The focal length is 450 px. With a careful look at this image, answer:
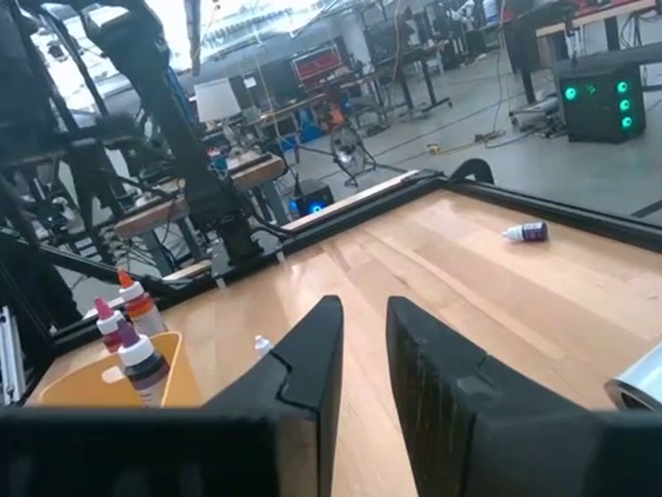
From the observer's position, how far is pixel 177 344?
406mm

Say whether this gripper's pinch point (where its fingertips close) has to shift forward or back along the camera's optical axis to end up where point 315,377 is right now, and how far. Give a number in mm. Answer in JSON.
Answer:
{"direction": "back", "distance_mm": 43}

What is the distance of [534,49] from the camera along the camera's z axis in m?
3.832

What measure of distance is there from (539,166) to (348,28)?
2.260 metres

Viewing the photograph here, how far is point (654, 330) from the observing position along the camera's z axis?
32.6 centimetres

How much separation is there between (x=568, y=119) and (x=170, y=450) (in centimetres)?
396.0

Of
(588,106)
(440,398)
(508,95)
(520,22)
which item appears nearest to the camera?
(440,398)

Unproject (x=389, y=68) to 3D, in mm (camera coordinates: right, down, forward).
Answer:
(587, -1804, 4478)

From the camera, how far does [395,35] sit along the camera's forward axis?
4.395 m

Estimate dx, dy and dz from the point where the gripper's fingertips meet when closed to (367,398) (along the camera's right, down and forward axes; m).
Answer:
(0.021, 0.106, 0.261)

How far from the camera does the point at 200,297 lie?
73.6 centimetres

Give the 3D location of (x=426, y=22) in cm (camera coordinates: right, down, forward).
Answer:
(94.7, -222.9, 440.7)

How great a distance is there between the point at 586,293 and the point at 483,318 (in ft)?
0.295

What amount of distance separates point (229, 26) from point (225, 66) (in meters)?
0.353

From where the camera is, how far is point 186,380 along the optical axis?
1.289 ft

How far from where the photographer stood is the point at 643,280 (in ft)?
1.248

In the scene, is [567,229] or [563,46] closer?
[567,229]

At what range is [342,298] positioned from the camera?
55.2cm

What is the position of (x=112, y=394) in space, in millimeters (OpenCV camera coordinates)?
(-217, 145, 440)

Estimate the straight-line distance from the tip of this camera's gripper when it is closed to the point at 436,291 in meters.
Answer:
0.392

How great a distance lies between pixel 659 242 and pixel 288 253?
1.712 feet

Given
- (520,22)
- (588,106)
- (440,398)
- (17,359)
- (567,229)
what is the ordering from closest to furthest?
(440,398) → (567,229) → (17,359) → (588,106) → (520,22)

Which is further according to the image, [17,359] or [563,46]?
[563,46]

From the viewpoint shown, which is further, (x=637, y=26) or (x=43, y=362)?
(x=637, y=26)

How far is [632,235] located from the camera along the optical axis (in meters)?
0.434

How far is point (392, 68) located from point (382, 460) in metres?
4.647

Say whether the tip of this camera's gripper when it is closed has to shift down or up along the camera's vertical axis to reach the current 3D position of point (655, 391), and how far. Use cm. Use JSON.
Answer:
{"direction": "down", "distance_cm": 2.6}
